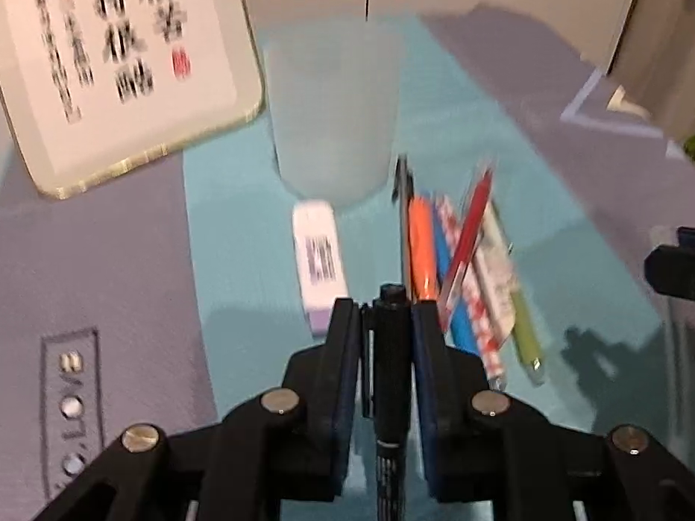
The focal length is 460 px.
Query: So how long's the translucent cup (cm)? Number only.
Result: 11.0
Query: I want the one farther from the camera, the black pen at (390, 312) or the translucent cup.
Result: translucent cup
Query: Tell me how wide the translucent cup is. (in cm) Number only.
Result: 7.2
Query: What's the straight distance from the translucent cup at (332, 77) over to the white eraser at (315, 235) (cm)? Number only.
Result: 8.6
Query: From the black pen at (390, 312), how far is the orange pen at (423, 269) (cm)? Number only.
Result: 13.5
